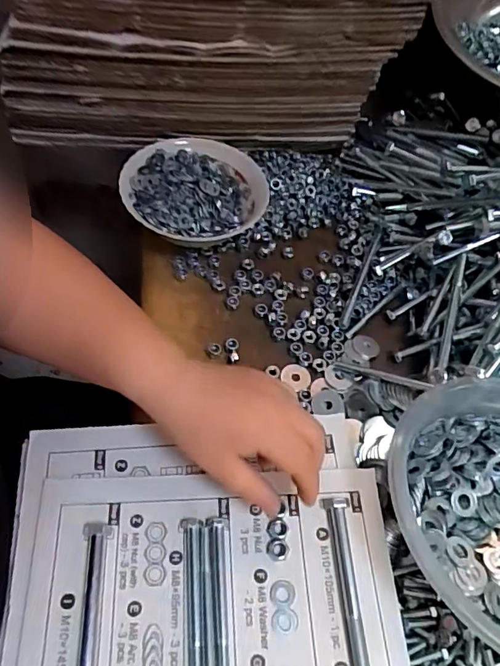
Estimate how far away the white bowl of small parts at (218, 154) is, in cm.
52.2
